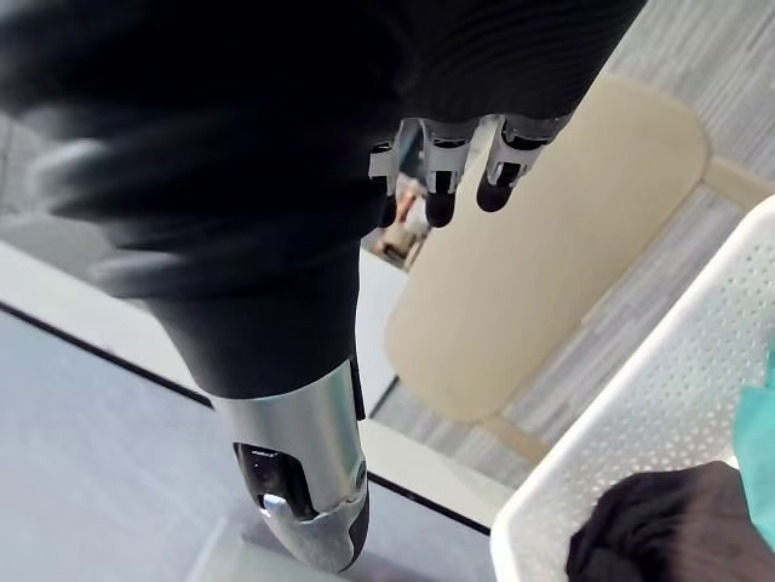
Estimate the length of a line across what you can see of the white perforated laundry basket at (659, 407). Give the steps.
Real size: about 9.9 cm
Edges: (618, 373), (720, 458)
Apparent size = sqrt((720 - 618)^2 + (458 - 373)^2) = 133 px
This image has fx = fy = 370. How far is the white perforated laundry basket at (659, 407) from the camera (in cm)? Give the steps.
Distance from the camera = focal length * real size / apparent size = 370 * 9.9 / 133 = 27.5 cm
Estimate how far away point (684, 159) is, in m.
0.310
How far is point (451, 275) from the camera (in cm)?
43.3
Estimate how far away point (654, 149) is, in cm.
32.0
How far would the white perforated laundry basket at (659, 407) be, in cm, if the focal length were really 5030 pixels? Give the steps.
Distance from the camera = focal length * real size / apparent size = 5030 * 9.9 / 133 = 374.4 cm
